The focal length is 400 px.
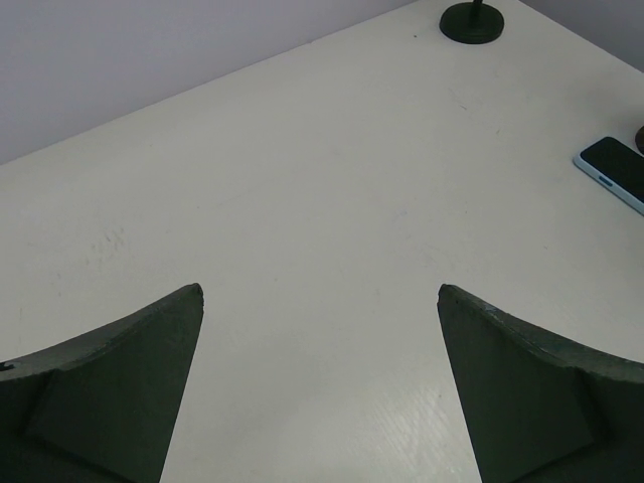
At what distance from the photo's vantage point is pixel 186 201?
0.529m

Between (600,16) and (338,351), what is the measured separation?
74.5 centimetres

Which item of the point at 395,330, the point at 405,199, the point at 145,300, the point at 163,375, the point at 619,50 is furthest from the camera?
the point at 619,50

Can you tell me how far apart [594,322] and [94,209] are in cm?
62.5

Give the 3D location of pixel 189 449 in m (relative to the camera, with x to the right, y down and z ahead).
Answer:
(-0.129, 0.193, 0.375)

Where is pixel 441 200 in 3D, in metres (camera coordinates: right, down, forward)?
(0.151, -0.061, 0.509)

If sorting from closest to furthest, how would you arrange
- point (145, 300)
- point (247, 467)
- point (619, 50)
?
point (247, 467) < point (145, 300) < point (619, 50)

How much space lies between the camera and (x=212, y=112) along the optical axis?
61.7 cm

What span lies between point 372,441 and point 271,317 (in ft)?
0.537

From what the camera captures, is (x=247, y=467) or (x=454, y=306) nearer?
(x=454, y=306)

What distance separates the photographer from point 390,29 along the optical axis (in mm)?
709

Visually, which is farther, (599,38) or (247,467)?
(599,38)

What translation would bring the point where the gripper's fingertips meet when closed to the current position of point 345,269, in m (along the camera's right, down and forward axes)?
(0.027, 0.008, 0.316)

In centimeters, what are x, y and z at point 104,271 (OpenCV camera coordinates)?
(-27.0, 2.9, 48.1)

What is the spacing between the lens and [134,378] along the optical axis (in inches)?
3.76

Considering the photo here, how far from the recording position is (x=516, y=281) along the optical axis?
1.468 ft

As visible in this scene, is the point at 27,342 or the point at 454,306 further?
the point at 27,342

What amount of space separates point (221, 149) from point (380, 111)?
0.245 meters

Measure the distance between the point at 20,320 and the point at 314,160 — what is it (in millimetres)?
410

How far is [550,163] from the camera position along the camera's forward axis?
532 millimetres

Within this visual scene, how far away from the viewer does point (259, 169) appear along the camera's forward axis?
551 mm

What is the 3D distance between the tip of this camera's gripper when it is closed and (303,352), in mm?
285

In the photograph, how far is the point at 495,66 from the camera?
64.1 cm

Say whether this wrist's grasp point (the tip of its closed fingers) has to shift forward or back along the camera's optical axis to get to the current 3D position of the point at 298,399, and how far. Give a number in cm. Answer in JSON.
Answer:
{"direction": "forward", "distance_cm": 24.4}

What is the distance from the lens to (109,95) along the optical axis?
585 mm

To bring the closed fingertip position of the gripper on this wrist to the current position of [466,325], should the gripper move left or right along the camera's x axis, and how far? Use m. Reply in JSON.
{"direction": "right", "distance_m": 0.045}

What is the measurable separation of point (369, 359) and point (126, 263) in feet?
1.037
